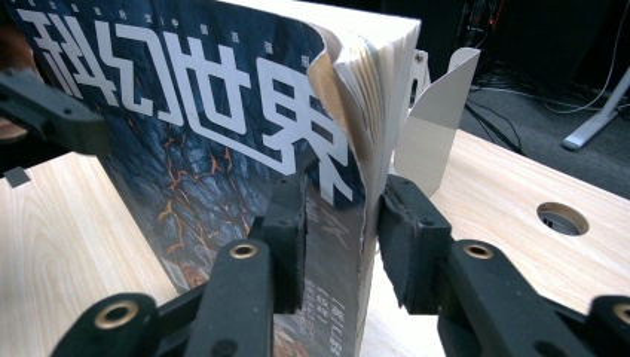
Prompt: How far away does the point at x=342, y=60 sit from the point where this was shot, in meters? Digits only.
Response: 0.06

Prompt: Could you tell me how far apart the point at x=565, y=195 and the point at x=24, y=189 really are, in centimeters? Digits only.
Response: 68

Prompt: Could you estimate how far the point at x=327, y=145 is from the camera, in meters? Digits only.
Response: 0.08

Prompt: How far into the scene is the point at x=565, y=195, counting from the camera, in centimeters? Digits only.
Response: 38

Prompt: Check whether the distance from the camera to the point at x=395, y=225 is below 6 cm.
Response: No.

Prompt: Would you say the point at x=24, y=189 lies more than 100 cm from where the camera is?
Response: No.

